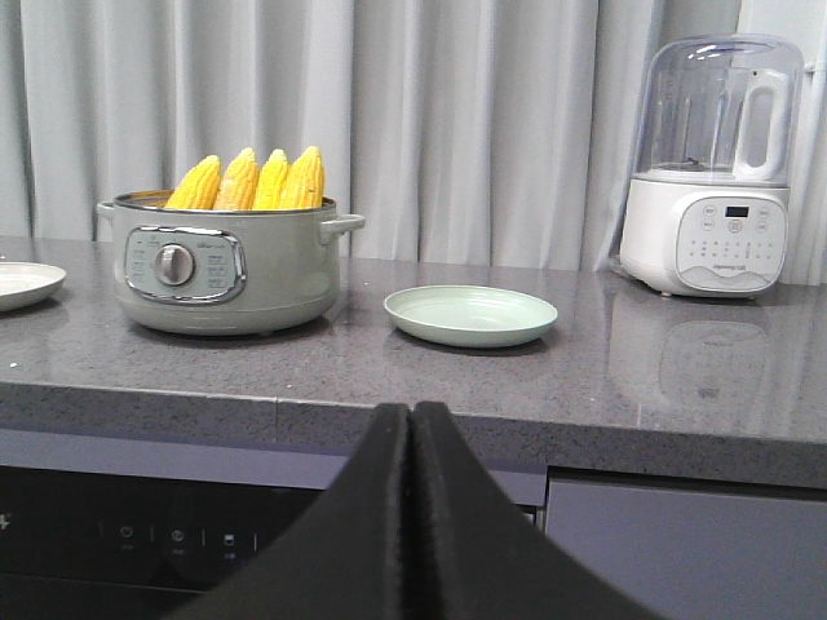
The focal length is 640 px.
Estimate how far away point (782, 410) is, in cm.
54.7
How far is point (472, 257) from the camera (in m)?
1.118
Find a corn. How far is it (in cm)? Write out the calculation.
Position in the image: (252, 181)
Edges: (223, 175), (256, 185)
Size in the image = sqrt((256 - 223)^2 + (185 - 175)^2) = 34 px
Actual size ≈ 4.1 cm
Distance = focal length * actual size / size in the image = 640 * 4.1 / 34 = 77.2 cm
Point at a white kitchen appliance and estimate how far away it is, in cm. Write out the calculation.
Position in the image: (708, 175)
Edges: (696, 295), (723, 35)
Size in the image = sqrt((723 - 696)^2 + (295 - 35)^2) = 261 px
Actual size ≈ 35.7 cm
Distance = focal length * actual size / size in the image = 640 * 35.7 / 261 = 87.5 cm
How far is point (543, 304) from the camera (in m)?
0.751
